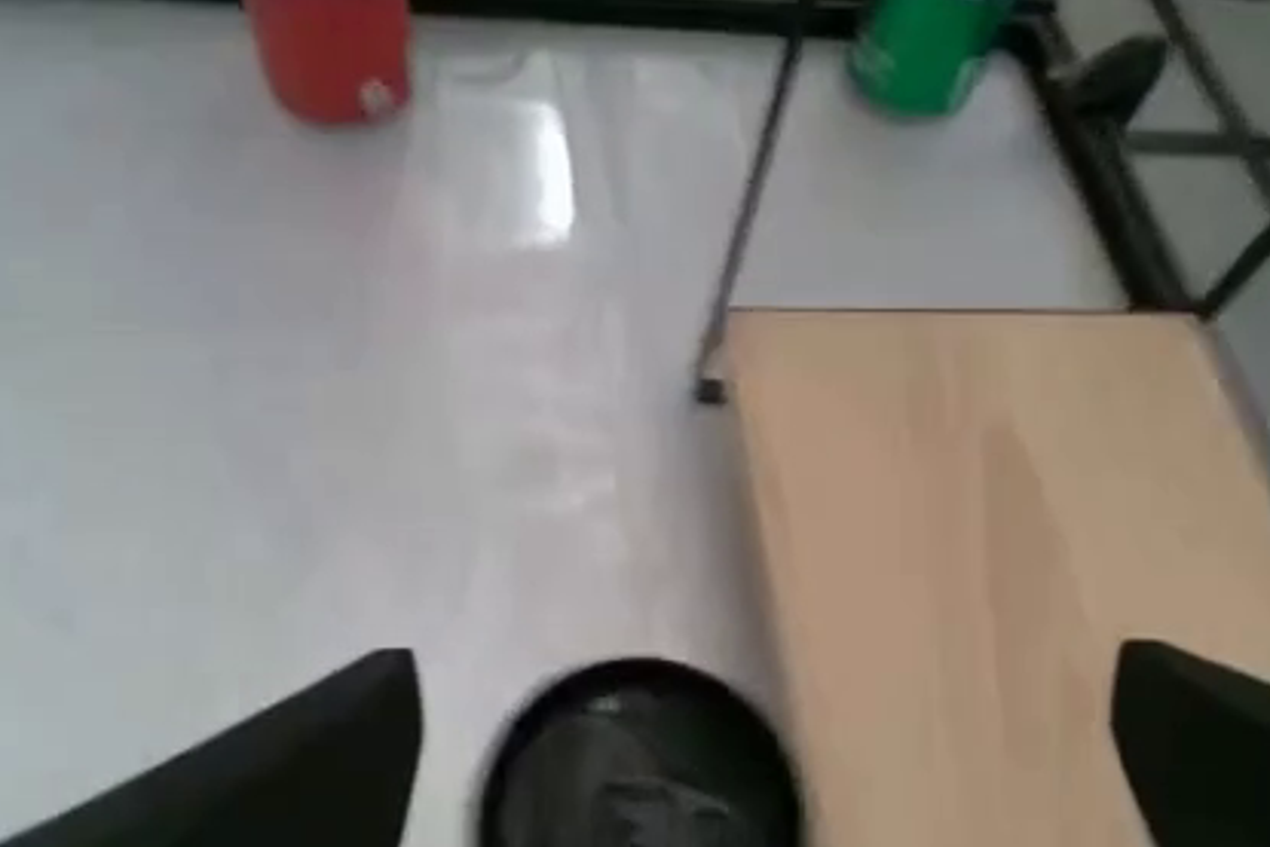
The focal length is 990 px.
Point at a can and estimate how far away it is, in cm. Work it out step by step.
Pixel: (928, 32)
Opposite edges: (852, 51), (989, 51)
Span in the image = 989 - 852 = 137 px
Real span ~ 6.5 cm
Depth = focal length * real span / span in the image = 990 * 6.5 / 137 = 47.0 cm
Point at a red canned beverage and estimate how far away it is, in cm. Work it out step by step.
Pixel: (328, 32)
Opposite edges: (261, 56), (405, 56)
Span in the image = 405 - 261 = 144 px
Real span ~ 5.8 cm
Depth = focal length * real span / span in the image = 990 * 5.8 / 144 = 39.9 cm
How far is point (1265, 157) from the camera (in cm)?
190.8
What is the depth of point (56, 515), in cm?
32.6
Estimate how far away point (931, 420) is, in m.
0.345
